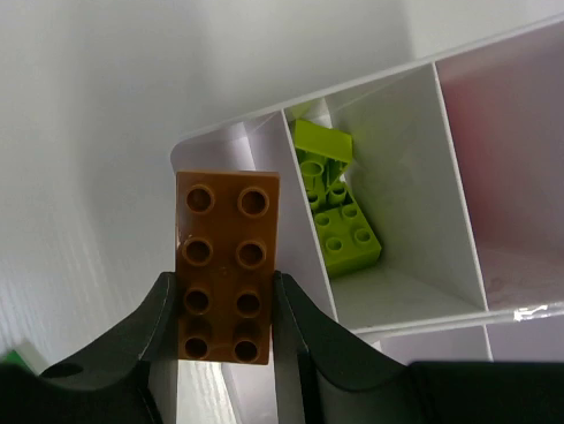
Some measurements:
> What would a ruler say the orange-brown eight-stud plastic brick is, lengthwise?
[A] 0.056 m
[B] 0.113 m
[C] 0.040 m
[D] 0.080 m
[A] 0.056 m
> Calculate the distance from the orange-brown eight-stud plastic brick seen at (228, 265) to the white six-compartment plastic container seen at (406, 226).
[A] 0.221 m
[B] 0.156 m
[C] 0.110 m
[C] 0.110 m
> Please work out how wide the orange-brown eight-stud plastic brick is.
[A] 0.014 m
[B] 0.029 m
[B] 0.029 m
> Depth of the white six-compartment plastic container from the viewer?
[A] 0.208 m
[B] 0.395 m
[A] 0.208 m
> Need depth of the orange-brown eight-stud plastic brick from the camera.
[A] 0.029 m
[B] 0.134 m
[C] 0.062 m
[B] 0.134 m
